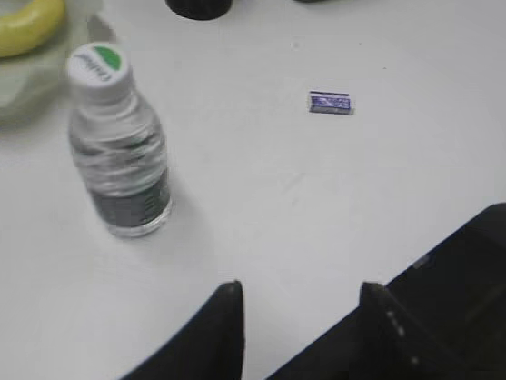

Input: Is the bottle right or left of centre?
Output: left
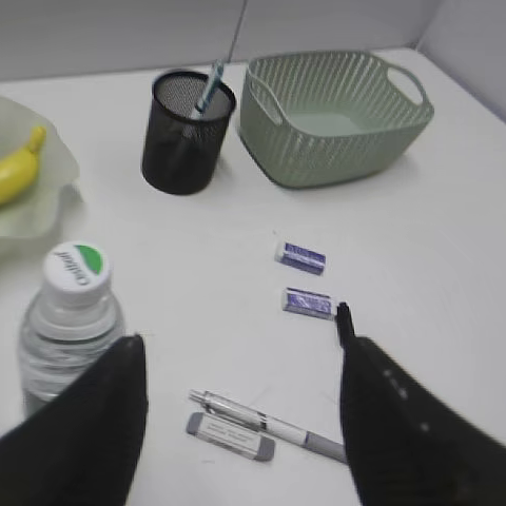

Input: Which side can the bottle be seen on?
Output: left
